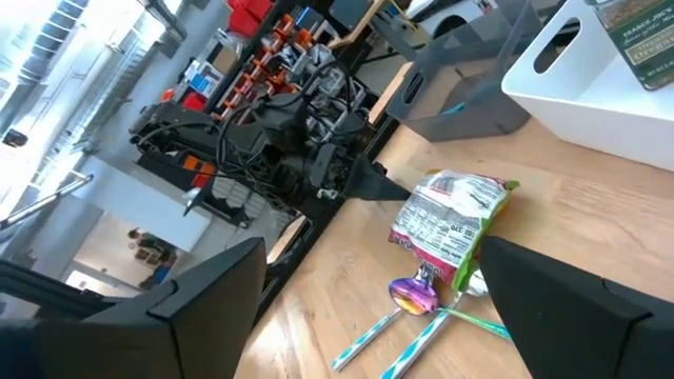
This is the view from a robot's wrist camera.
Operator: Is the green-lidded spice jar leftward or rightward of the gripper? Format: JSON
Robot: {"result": "right"}
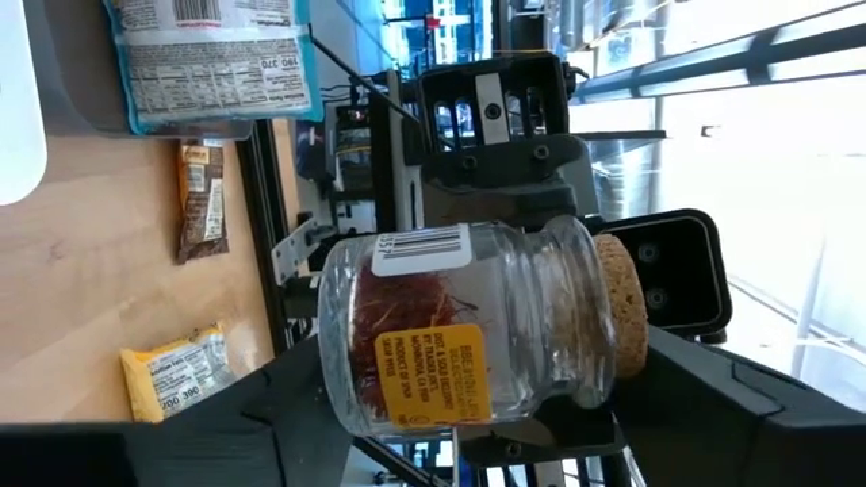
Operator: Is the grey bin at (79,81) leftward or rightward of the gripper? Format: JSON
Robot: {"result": "left"}
